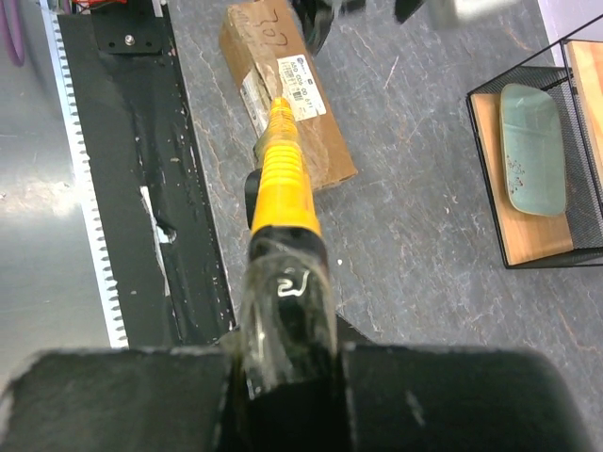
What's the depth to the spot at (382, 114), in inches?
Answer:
21.7
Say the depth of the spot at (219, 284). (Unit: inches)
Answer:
17.1
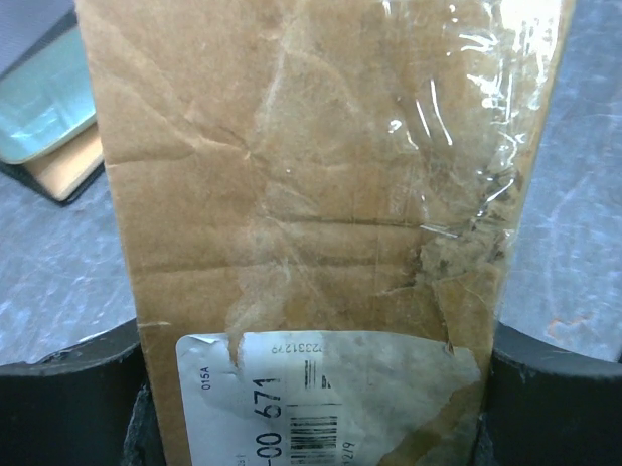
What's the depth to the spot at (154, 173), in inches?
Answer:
2.5
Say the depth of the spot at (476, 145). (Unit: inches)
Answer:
2.5
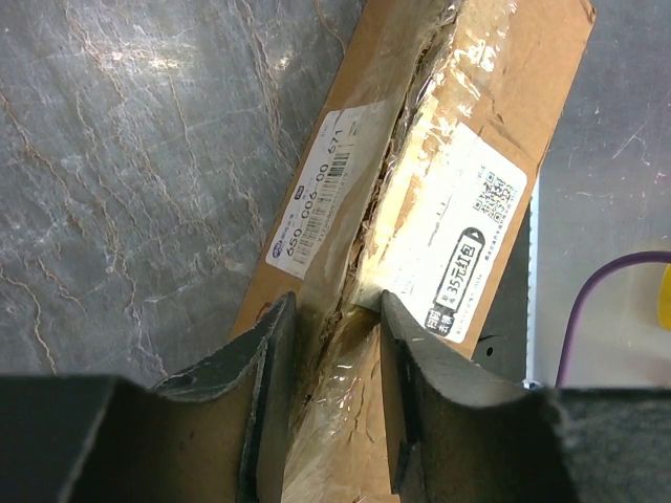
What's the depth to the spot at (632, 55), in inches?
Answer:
12.9
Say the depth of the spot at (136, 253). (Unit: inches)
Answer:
6.4
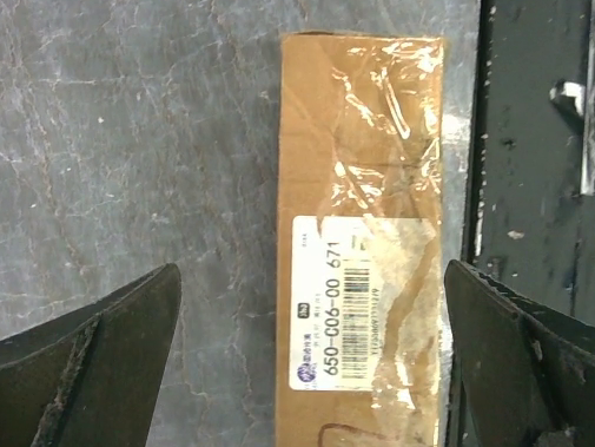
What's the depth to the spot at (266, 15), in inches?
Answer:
10.7
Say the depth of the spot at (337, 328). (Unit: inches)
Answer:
7.8
